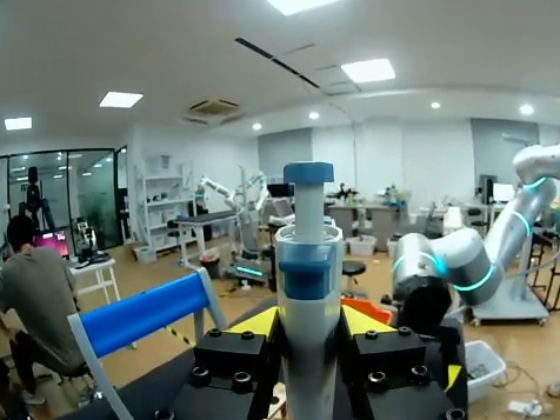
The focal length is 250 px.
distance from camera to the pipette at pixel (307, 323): 0.08 m
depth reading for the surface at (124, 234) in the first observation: 5.16 m
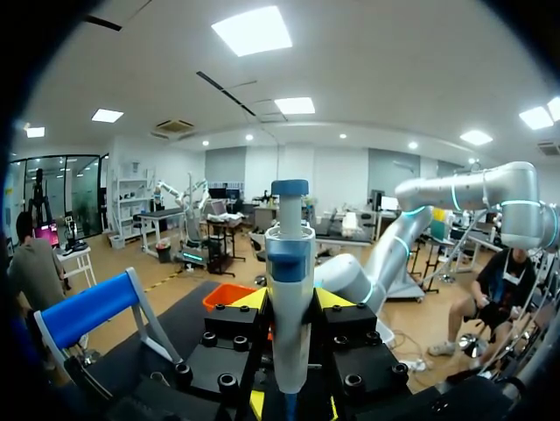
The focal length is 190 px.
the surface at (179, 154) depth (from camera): 4.69 m
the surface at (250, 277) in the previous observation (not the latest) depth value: 2.86 m
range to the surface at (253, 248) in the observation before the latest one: 3.12 m
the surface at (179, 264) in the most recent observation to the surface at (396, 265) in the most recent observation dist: 3.01 m
